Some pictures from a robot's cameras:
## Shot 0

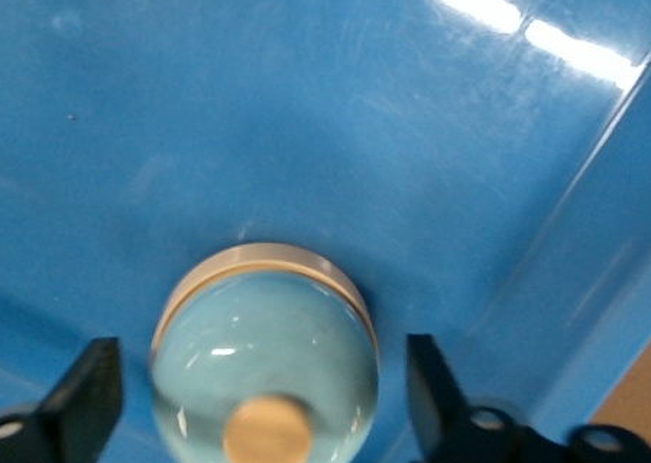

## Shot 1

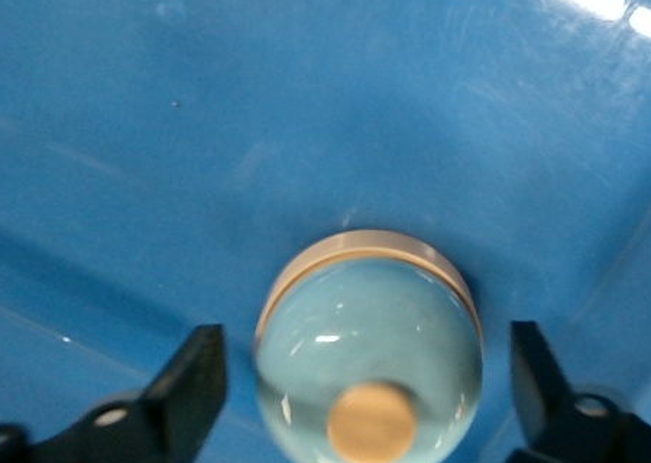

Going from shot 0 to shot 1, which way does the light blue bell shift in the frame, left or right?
Right.
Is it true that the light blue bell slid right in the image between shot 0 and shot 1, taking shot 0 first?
Yes.
